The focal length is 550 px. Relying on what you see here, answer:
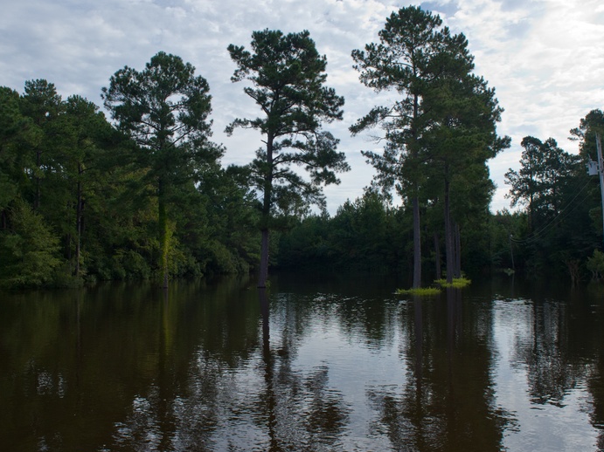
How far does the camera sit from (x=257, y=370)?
11.4m

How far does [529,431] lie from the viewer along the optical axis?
7.83 metres

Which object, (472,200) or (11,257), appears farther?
(472,200)

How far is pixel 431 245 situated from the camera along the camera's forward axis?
3047 inches

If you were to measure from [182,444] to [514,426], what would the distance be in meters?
4.63

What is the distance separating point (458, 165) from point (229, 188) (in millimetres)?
14494

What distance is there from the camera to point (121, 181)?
42.4 m

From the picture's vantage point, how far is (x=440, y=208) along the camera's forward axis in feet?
150

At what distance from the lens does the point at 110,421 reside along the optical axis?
779 cm

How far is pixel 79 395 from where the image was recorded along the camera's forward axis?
358 inches

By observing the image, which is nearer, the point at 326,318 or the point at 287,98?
the point at 326,318

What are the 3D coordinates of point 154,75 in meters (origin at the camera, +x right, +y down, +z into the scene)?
(-9.45, -9.63, 34.70)

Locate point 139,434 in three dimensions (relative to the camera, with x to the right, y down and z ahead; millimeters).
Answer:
(-2173, 2794, 7277)

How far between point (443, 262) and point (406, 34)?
4565 cm

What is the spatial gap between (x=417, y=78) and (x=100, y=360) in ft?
79.3

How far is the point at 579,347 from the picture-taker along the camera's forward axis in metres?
14.5

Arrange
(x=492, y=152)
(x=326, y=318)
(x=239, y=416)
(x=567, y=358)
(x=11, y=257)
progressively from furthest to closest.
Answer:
(x=492, y=152), (x=11, y=257), (x=326, y=318), (x=567, y=358), (x=239, y=416)

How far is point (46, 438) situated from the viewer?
706cm

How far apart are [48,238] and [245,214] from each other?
12852 mm

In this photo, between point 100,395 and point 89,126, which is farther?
point 89,126

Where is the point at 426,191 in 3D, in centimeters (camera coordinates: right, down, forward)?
(722, -202, 3281)

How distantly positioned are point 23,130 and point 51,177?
745 centimetres

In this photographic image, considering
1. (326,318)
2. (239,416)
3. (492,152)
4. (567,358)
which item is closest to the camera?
(239,416)
